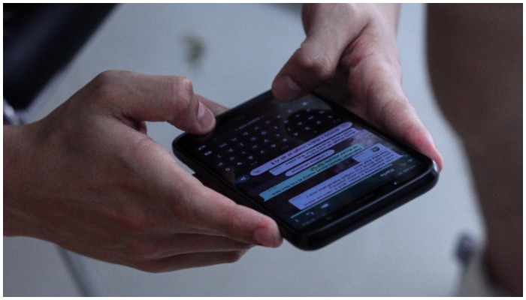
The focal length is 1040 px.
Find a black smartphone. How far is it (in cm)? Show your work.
Position in the image: (307, 165)
Endpoints: (172, 145), (429, 187)
Size in the image = √((429 - 172)² + (187 - 145)²) = 260 px
Physical size ≈ 13.5 cm
Distance = focal length · physical size / size in the image = 1040 · 13.5 / 260 = 54.0 cm
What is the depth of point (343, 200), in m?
0.509
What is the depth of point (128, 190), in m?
0.529
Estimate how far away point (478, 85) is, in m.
0.709
